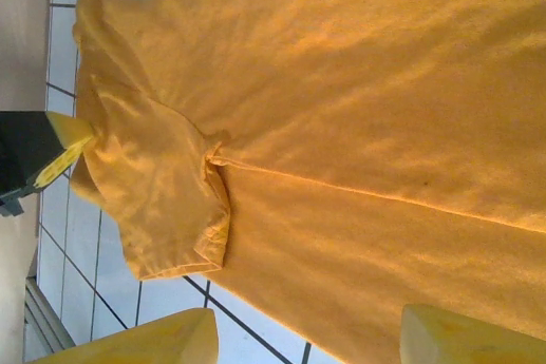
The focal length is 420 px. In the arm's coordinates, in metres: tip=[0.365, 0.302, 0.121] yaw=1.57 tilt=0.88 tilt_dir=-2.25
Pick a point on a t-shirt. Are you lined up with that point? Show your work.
T-shirt: pixel (416, 128)
Where the gripper would land if it went straight down: (481, 263)
Gap right in the image ≈ -0.024 m
Gap up in the image ≈ 0.057 m
Image right, in the arm's axes = (cos(yaw), sin(yaw)) = (cos(1.57), sin(1.57)) = (0.001, 1.000)
Image up, in the arm's axes = (-sin(yaw), cos(yaw)) = (-1.000, 0.001)
Move = gap right × image right + gap up × image up = -0.024 × (0.001, 1.000) + 0.057 × (-1.000, 0.001) = (-0.057, -0.024) m
Goal = tip + move = (0.365, 0.302) + (-0.057, -0.024) = (0.308, 0.278) m
Length of the move = √((-0.057)² + (-0.024)²) = 0.062 m
Lined up (within 0.02 m)? 0.062 ≥ 0.02, so no
